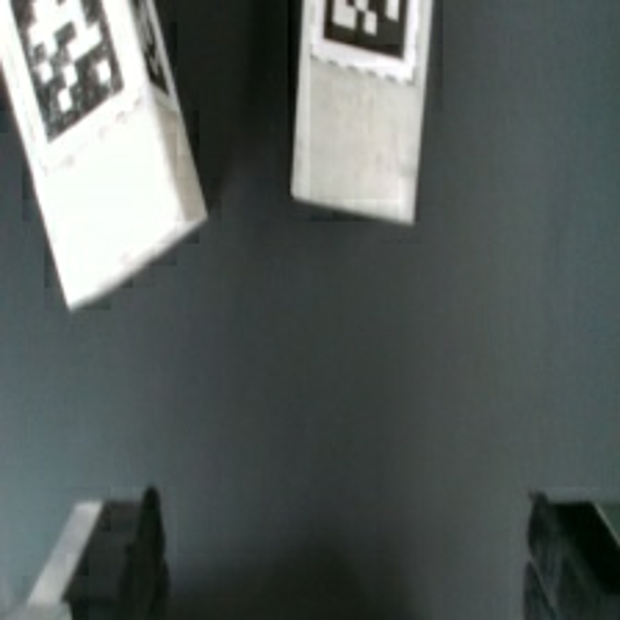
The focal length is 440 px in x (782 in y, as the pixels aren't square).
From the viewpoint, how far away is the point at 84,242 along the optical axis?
10.2cm

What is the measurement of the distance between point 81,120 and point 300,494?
86 mm

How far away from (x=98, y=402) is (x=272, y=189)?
65mm

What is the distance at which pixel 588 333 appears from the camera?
14.3cm

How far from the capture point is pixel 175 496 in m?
0.139

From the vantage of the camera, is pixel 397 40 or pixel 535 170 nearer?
pixel 397 40

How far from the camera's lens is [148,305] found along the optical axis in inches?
5.27

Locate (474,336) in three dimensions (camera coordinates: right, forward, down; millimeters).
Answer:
(52, 141, 6)

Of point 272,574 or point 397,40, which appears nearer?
point 397,40

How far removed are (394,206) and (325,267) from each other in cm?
3.6

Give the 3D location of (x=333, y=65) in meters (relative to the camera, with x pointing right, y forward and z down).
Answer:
(0.004, 0.102, -0.032)

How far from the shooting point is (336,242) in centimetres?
13.6

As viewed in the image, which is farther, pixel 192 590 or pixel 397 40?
pixel 192 590

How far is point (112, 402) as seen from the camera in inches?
5.33

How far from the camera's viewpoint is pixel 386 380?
0.140m

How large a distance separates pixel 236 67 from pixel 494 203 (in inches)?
3.26

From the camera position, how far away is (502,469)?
0.145m

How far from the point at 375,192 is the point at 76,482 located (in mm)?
105

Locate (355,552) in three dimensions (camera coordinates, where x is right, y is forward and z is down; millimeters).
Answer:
(14, 143, 46)

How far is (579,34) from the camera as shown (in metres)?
0.136

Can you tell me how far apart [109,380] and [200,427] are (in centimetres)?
2.9
